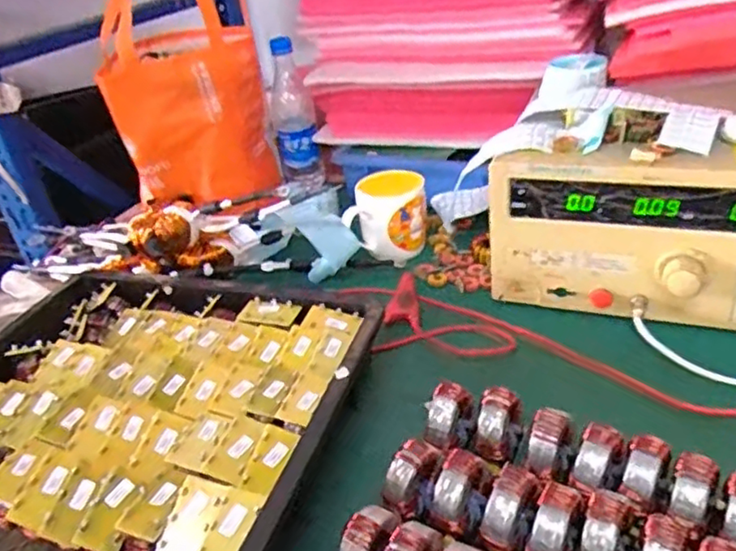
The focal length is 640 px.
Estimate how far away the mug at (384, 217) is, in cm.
80.2
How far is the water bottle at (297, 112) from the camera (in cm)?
99.2
